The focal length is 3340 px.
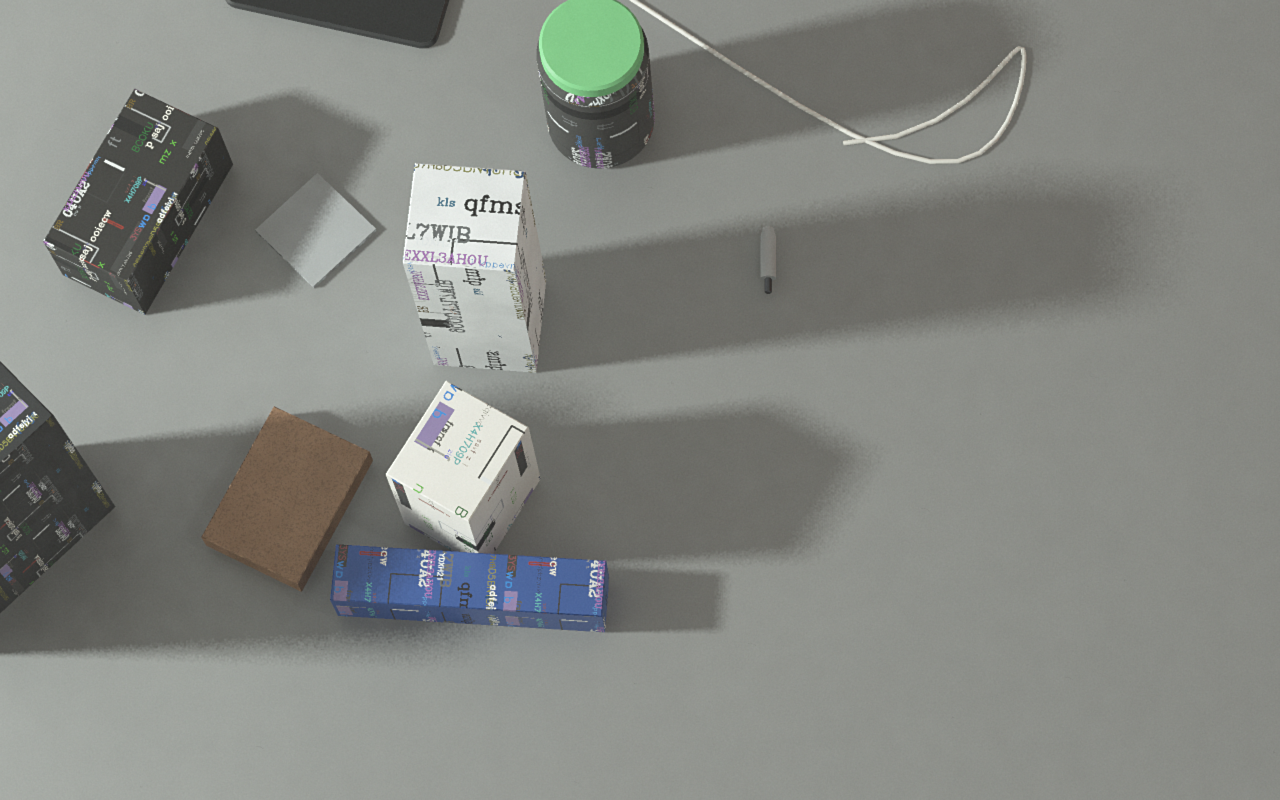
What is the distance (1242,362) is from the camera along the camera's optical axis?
7.614 ft

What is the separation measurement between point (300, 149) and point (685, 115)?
0.277 meters

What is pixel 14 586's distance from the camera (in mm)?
2282

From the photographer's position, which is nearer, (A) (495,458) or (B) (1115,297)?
(A) (495,458)

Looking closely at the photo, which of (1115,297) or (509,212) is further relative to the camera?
(1115,297)

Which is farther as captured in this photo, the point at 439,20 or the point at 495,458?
the point at 439,20

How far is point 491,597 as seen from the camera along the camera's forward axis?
2243mm

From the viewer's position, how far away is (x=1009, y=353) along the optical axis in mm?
2329

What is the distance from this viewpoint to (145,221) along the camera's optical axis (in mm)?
2310

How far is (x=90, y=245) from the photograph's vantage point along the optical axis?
2.306 meters

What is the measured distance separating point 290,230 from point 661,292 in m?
0.268

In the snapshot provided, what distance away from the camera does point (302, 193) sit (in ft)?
7.812

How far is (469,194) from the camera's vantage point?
2158 mm

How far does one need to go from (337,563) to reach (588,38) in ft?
1.289

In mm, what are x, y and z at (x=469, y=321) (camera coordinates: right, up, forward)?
(-114, 53, 2245)

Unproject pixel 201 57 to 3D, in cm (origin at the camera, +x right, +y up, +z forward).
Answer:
(-31.8, 24.8, 242.2)

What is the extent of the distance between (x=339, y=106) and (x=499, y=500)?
1.149 feet

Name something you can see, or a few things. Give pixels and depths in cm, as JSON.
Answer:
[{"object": "tile", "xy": [315, 230], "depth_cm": 237.2}, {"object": "box", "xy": [139, 201], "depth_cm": 231.4}]
